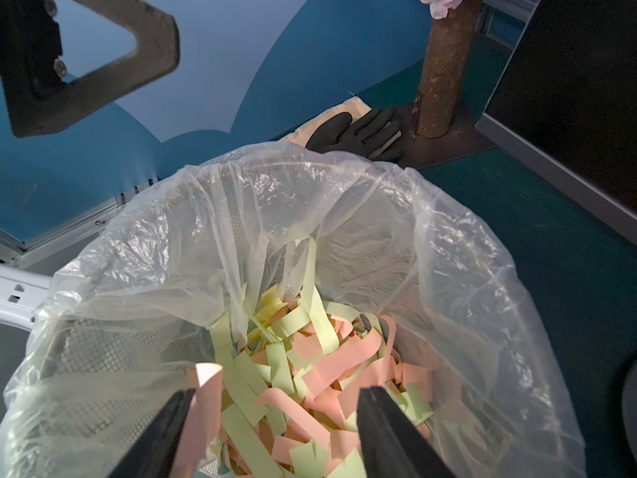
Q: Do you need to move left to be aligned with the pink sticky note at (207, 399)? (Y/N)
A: Y
